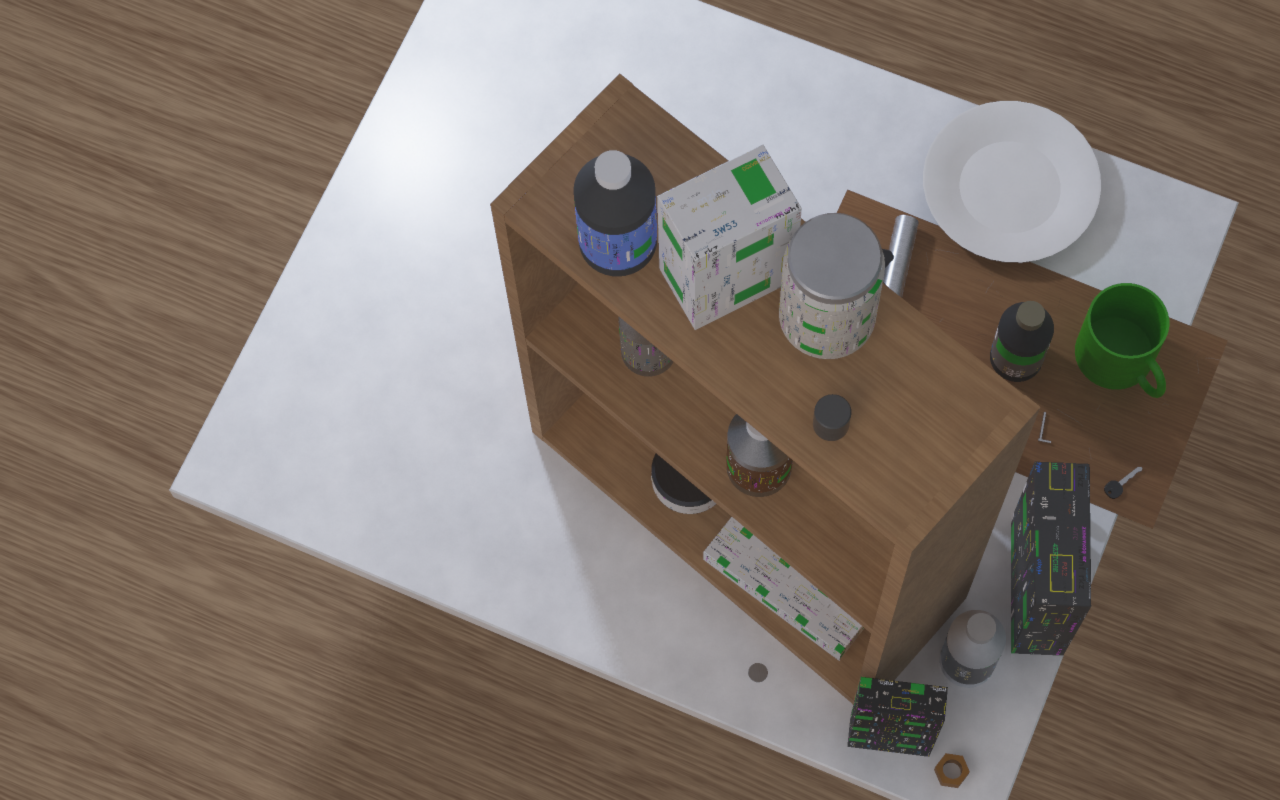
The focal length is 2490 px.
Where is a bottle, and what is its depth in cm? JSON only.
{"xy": [616, 213], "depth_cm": 209.1}
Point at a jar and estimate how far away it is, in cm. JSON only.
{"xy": [831, 285], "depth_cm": 204.4}
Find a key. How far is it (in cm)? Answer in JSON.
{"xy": [1117, 485], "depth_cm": 276.8}
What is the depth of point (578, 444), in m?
2.784
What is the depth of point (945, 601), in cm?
258.2
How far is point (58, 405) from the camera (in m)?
3.571
